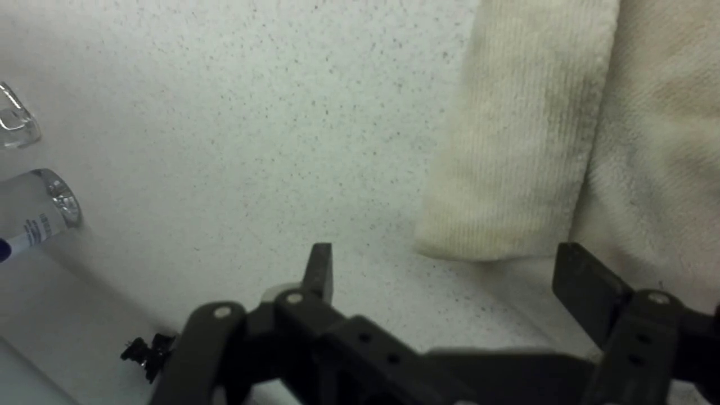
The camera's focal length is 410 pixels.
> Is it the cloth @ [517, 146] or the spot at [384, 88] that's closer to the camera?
cloth @ [517, 146]
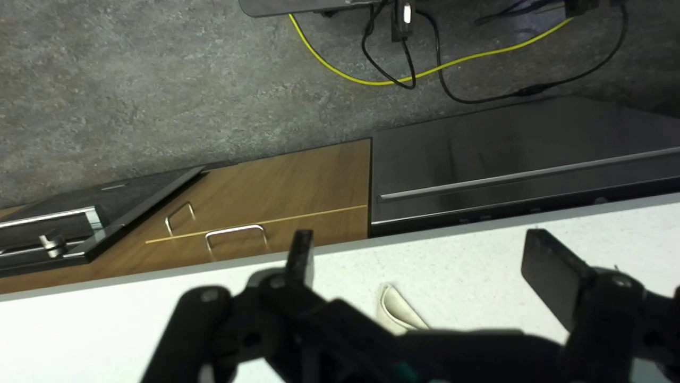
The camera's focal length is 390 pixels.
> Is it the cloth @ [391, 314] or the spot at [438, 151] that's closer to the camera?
cloth @ [391, 314]
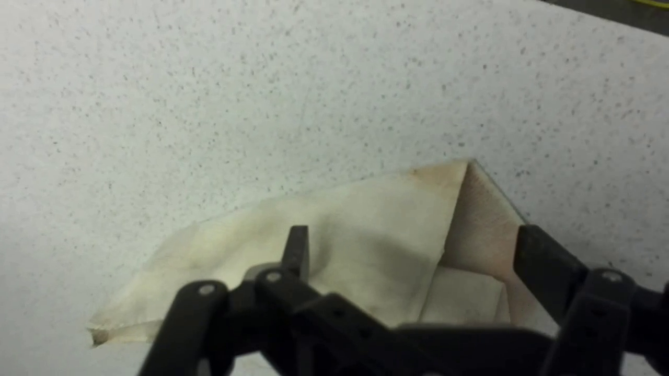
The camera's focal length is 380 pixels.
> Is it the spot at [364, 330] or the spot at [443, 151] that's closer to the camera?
spot at [364, 330]
